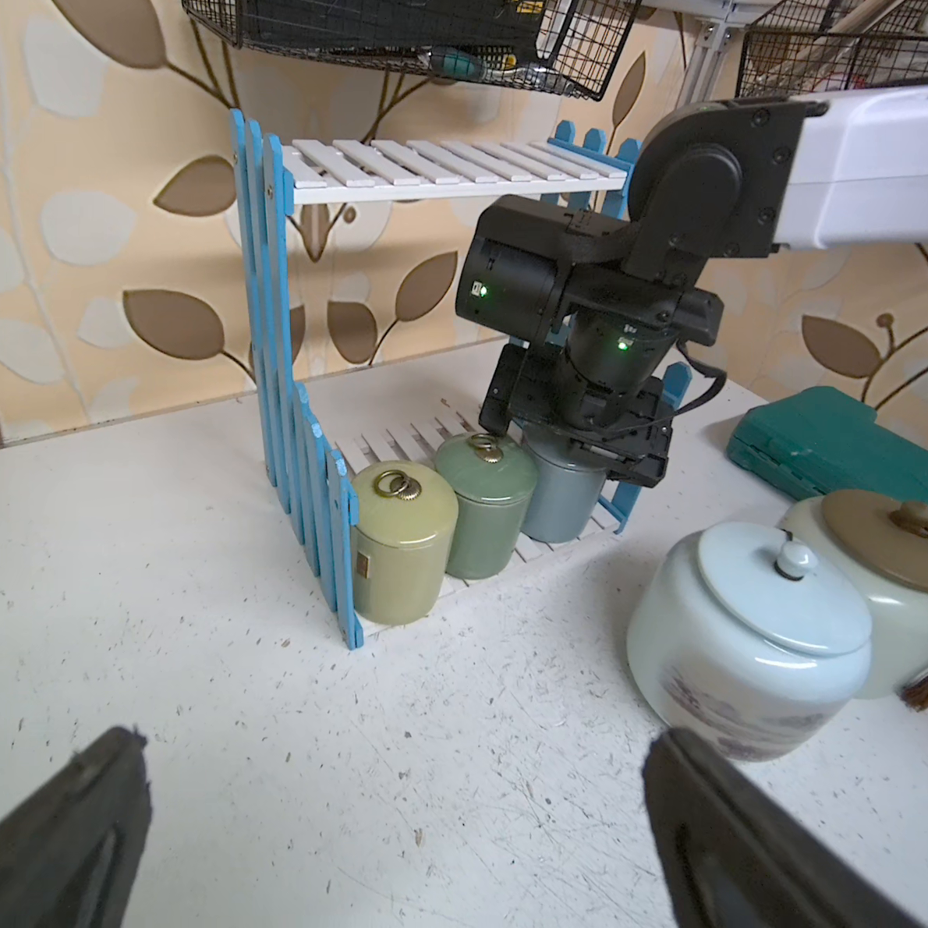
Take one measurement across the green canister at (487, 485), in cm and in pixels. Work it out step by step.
Actual size ≈ 10.7 cm
Edges: (482, 433), (497, 573)
Apparent size = √((497 − 482)² + (573 − 433)²) = 141 px
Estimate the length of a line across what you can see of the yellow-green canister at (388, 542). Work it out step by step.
Actual size ≈ 6.6 cm
Edges: (352, 542), (450, 543)
Apparent size = √((450 − 352)² + (543 − 542)²) = 98 px
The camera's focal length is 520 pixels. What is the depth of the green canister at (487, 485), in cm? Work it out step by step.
Distance = focal length × actual size ÷ apparent size = 520 × 10.7 ÷ 141 = 39.5 cm
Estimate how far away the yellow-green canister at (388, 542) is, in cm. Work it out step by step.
Distance = focal length × actual size ÷ apparent size = 520 × 6.6 ÷ 98 = 35.0 cm
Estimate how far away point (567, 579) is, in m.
0.46
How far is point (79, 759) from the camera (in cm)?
8.4
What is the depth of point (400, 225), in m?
0.67
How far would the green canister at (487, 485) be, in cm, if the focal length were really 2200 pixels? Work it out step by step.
Distance = focal length × actual size ÷ apparent size = 2200 × 10.7 ÷ 141 = 167.0 cm
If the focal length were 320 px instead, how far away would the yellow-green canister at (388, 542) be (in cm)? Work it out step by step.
Distance = focal length × actual size ÷ apparent size = 320 × 6.6 ÷ 98 = 21.6 cm
